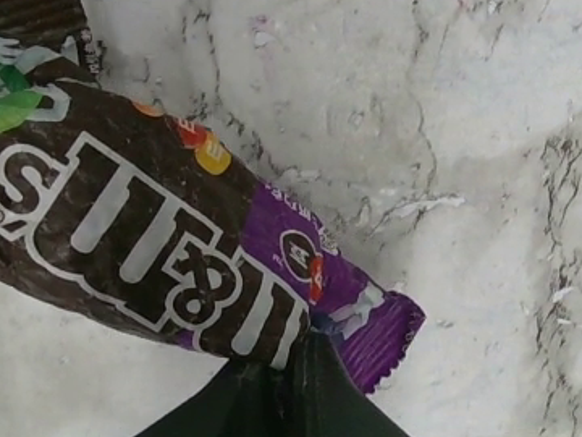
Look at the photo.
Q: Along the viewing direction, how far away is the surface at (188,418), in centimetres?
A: The depth is 9.2 cm.
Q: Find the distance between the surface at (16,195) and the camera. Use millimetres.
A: 106 mm or so.
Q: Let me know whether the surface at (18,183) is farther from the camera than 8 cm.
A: yes
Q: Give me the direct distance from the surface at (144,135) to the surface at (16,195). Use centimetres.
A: It comes to 2.4 cm.
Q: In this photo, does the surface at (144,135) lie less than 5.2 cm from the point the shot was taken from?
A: no
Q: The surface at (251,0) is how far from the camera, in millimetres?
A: Somewhere near 142 mm.
